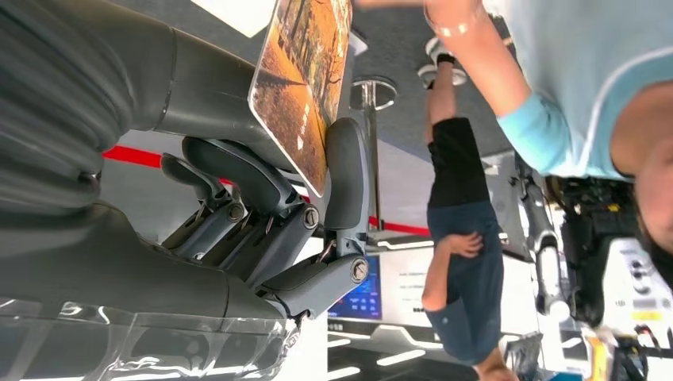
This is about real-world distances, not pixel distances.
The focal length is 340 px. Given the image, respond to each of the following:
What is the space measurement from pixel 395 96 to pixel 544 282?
133.3 cm

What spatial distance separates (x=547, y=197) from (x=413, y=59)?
3.138 feet

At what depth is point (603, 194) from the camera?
1422 mm

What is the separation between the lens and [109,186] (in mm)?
3327

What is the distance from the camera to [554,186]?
59.68 inches

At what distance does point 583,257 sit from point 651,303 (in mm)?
257

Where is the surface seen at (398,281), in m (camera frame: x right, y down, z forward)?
(1.350, 1.827, 7.229)

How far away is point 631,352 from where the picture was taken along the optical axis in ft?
4.277

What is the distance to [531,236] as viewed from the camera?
4.825 feet

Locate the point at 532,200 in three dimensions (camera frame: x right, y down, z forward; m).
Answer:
(0.857, 0.023, 1.471)

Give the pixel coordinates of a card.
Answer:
[305,78]

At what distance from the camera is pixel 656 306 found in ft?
4.168

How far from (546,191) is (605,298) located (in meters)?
0.474

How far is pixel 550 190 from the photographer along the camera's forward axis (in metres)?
1.516

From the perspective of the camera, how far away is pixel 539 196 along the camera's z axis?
1467mm
